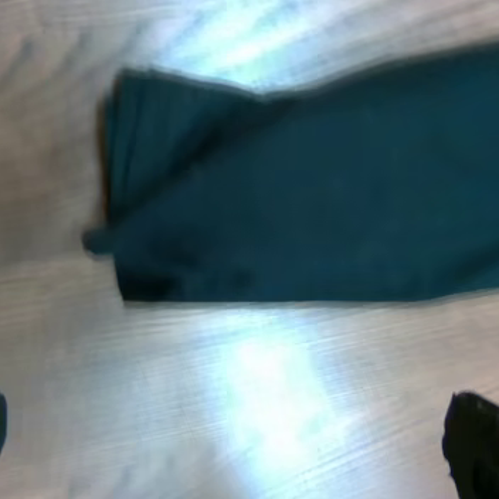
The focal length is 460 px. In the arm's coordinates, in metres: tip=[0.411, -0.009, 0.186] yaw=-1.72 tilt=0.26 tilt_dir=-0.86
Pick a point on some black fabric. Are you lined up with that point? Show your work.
Black fabric: at (468, 172)
Spot straight below the gripper: (173, 225)
Error right in the image ≈ 0.185 m
Error up in the image ≈ 0.030 m
Image right, in the arm's axes = (cos(yaw), sin(yaw)) = (cos(-1.72), sin(-1.72)) = (-0.149, -0.989)
Image up, in the arm's axes = (-sin(yaw), cos(yaw)) = (0.989, -0.149)
Move = error right · image right + error up · image up = 0.185 · (-0.149, -0.989) + 0.030 · (0.989, -0.149) = (0.002, -0.187) m
Target = tip + move = (0.411, -0.009) + (0.002, -0.187) = (0.413, -0.196) m
Length of the move = √(0.002² + (-0.187)²) = 0.187 m
Lined up (within 0.02 m)? 0.187 ≥ 0.02, so no
